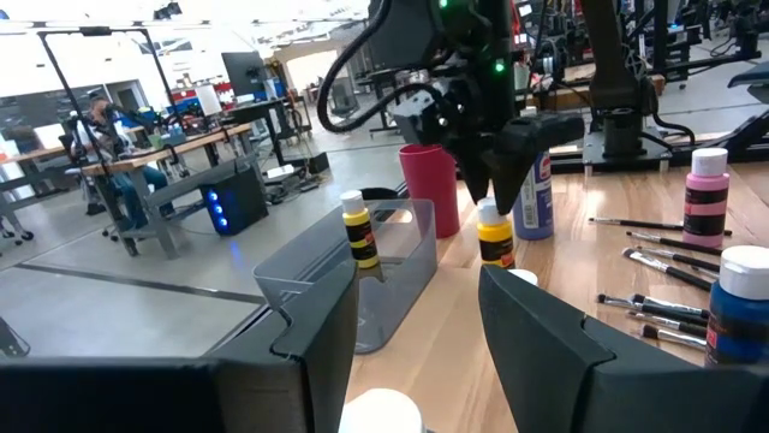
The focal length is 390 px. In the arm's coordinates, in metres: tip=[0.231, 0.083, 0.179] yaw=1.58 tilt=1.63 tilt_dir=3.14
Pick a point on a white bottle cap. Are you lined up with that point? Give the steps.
White bottle cap: pixel (356, 203)
Where the gripper would land if lowered straight down: below the image
Error right in the image ≈ -0.046 m
Error up in the image ≈ 0.248 m
Image right, in the arm's axes = (cos(yaw), sin(yaw)) = (cos(1.58), sin(1.58)) = (-0.009, 1.000)
Image up, in the arm's axes = (-sin(yaw), cos(yaw)) = (-1.000, -0.009)
Move = error right × image right + error up × image up = -0.046 × (-0.009, 1.000) + 0.248 × (-1.000, -0.009) = (-0.248, -0.048) m
Target = tip + move = (0.231, 0.083) + (-0.248, -0.048) = (-0.017, 0.035) m
Distance to move = √((-0.248)² + (-0.048)²) = 0.253 m
Lined up (within 0.02 m)? 0.253 ≥ 0.02, so no
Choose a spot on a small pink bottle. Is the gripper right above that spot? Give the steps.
Small pink bottle: pixel (709, 176)
Where the gripper would land if lowered straight down: below the image
Error right in the image ≈ 0.294 m
Error up in the image ≈ 0.274 m
Image right, in the arm's axes = (cos(yaw), sin(yaw)) = (cos(1.58), sin(1.58)) = (-0.009, 1.000)
Image up, in the arm's axes = (-sin(yaw), cos(yaw)) = (-1.000, -0.009)
Move = error right × image right + error up × image up = 0.294 × (-0.009, 1.000) + 0.274 × (-1.000, -0.009) = (-0.277, 0.292) m
Target = tip + move = (0.231, 0.083) + (-0.277, 0.292) = (-0.046, 0.375) m
Distance to move = √((-0.277)² + 0.292²) = 0.402 m
Lined up (within 0.02 m)? 0.402 ≥ 0.02, so no
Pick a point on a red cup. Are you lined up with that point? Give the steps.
Red cup: pixel (425, 160)
Where the gripper would land if lowered straight down: below the image
Error right in the image ≈ 0.035 m
Error up in the image ≈ 0.413 m
Image right, in the arm's axes = (cos(yaw), sin(yaw)) = (cos(1.58), sin(1.58)) = (-0.009, 1.000)
Image up, in the arm's axes = (-sin(yaw), cos(yaw)) = (-1.000, -0.009)
Move = error right × image right + error up × image up = 0.035 × (-0.009, 1.000) + 0.413 × (-1.000, -0.009) = (-0.413, 0.031) m
Target = tip + move = (0.231, 0.083) + (-0.413, 0.031) = (-0.182, 0.114) m
Distance to move = √((-0.413)² + 0.031²) = 0.414 m
Lined up (within 0.02 m)? 0.414 ≥ 0.02, so no
